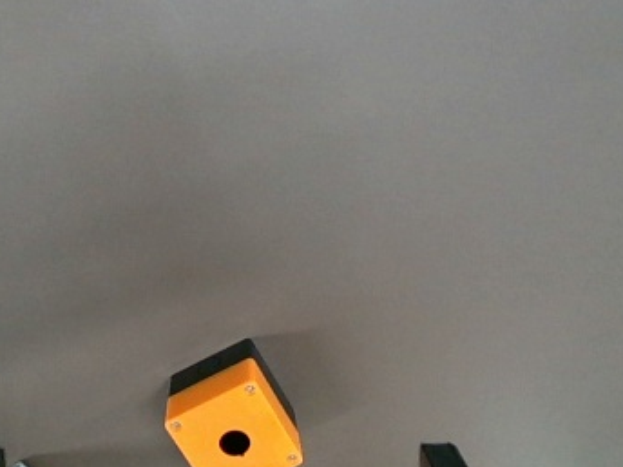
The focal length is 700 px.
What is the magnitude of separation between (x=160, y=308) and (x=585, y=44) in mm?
357

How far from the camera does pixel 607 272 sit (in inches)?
21.83

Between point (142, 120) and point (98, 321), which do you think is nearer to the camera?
point (142, 120)

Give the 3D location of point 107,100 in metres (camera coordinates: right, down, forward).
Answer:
(-0.139, -0.091, 0.466)

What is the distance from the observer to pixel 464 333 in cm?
55.8

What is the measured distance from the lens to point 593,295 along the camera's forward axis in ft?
1.837

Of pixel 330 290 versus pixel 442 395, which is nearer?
pixel 330 290

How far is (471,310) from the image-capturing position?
55.2cm

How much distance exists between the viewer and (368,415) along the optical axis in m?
0.574

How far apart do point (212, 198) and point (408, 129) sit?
0.481 feet

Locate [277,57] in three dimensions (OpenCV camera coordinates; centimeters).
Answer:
(-2.3, -12.0, 47.0)

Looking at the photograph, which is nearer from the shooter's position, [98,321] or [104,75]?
[104,75]

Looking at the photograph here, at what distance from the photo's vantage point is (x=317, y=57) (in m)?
0.473

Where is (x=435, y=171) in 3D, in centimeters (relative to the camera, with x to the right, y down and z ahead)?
(8.8, -4.5, 51.1)

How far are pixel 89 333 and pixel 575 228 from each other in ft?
1.223

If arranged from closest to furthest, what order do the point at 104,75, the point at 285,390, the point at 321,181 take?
the point at 104,75 → the point at 321,181 → the point at 285,390

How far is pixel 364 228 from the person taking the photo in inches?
20.44

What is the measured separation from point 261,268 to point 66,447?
217 mm

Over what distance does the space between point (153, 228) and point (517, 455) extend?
1.168 ft

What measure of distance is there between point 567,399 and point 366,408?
165mm

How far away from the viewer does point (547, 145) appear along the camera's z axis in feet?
1.687

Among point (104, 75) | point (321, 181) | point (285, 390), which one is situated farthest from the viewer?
point (285, 390)

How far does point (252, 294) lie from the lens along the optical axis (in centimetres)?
52.6
